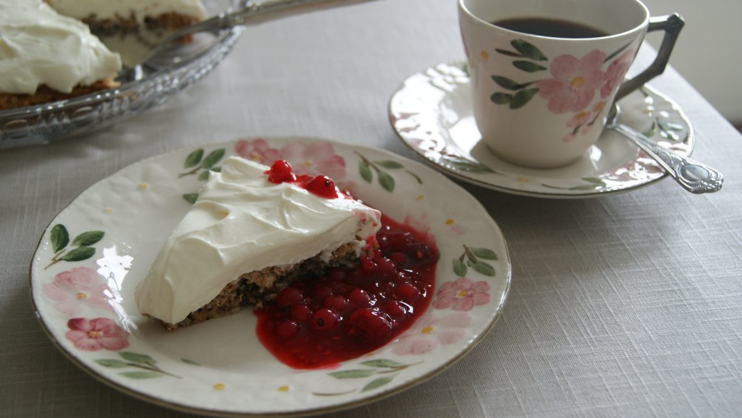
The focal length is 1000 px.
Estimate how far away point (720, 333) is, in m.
0.417
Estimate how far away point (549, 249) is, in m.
0.464
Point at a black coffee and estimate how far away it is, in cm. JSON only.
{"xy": [550, 28], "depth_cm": 49.6}
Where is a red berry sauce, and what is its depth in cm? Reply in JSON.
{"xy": [353, 302], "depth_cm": 42.2}
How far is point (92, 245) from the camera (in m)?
0.433
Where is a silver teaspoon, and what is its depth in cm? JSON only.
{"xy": [671, 159], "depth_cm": 47.6}
